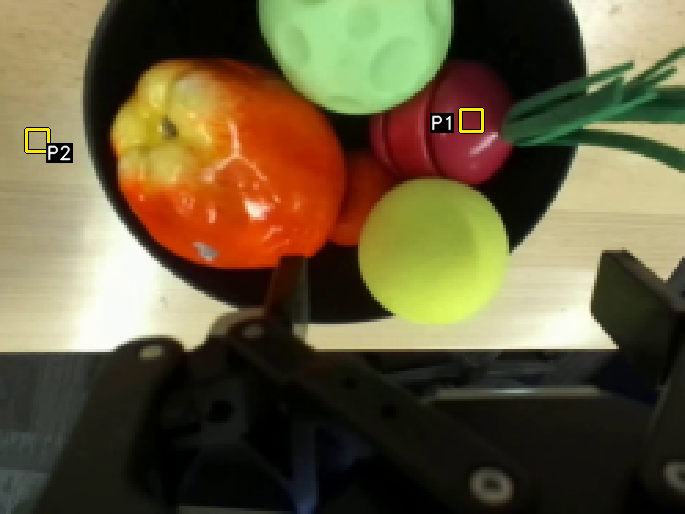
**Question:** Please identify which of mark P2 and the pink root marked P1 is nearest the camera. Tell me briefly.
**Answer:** I'd say the pink root marked P1.

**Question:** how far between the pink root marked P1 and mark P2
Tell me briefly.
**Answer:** It comes to 19.0 centimeters.

